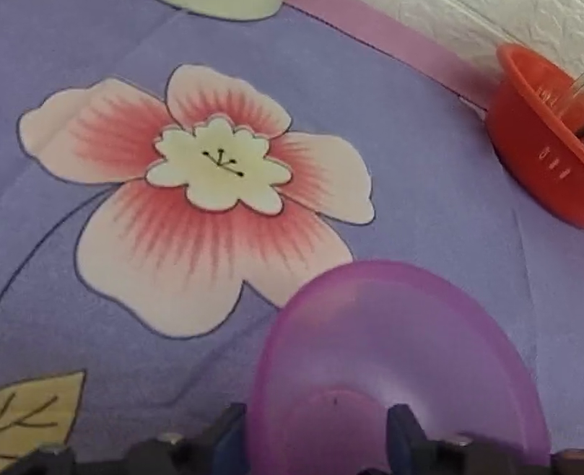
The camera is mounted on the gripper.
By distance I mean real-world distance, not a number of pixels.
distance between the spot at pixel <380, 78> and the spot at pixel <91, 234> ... 26.0cm
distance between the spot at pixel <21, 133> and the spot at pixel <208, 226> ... 8.9cm
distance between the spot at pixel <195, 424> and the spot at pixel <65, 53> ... 19.2cm
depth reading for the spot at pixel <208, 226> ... 21.0cm
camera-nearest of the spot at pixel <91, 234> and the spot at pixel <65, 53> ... The spot at pixel <91, 234>
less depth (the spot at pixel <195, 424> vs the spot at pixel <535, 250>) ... The spot at pixel <195, 424>
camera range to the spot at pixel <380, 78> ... 37.4cm
